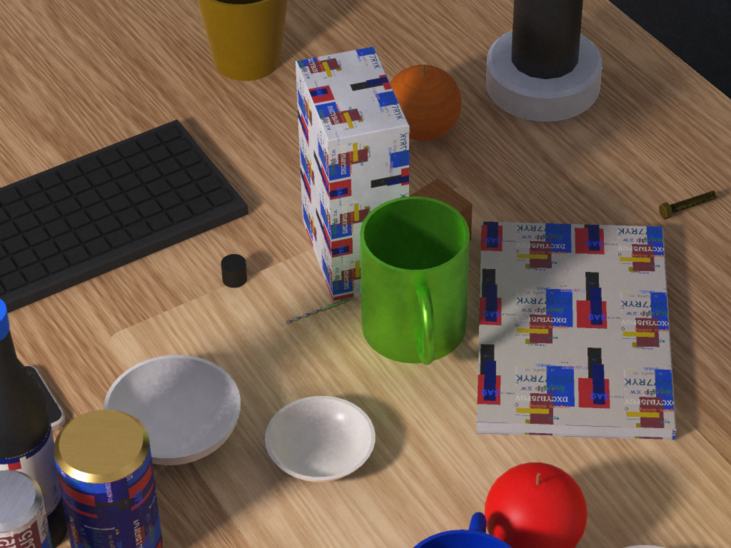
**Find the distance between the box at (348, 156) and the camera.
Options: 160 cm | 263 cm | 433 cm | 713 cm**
160 cm

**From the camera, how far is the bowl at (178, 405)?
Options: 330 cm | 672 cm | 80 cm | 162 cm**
162 cm

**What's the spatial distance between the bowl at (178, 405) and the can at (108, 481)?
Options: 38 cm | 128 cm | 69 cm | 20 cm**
20 cm

